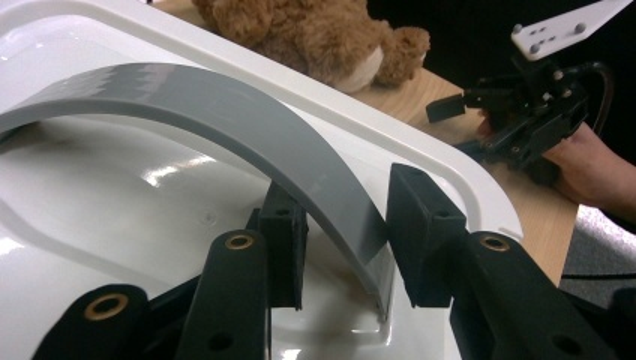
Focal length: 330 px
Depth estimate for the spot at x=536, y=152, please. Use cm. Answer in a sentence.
From where the picture was taken, the spot at x=536, y=152 is about 27.4 centimeters away.

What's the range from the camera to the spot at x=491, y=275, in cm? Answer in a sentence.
The spot at x=491, y=275 lies at roughly 6.2 centimeters from the camera.

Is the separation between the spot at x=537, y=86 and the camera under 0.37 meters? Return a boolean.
True

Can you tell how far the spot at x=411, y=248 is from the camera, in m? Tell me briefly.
The spot at x=411, y=248 sits 0.086 meters from the camera.

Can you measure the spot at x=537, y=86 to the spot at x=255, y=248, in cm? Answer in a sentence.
The actual distance between the spot at x=537, y=86 and the spot at x=255, y=248 is close to 30.6 centimeters.

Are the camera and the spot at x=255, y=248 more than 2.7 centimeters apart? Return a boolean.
True

